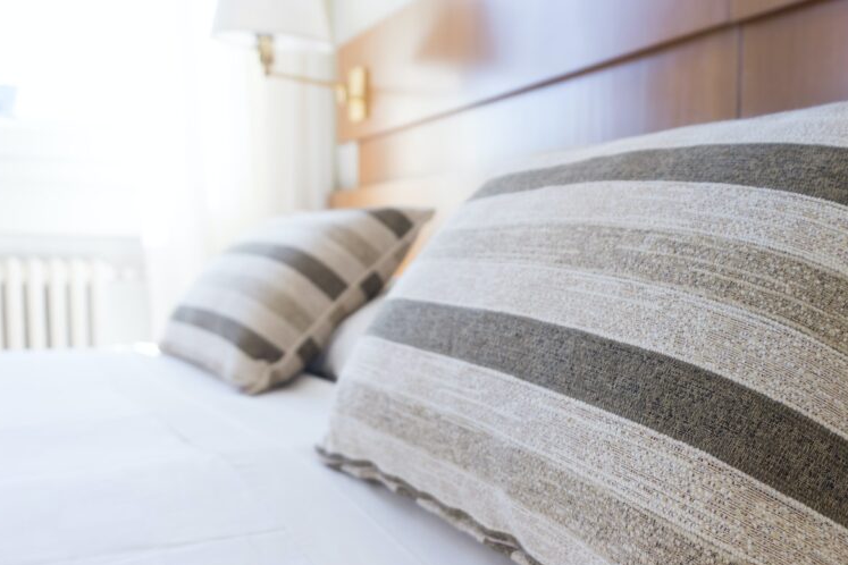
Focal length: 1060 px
distance camera to the striped pillow at (288,292) (metres) = 1.57
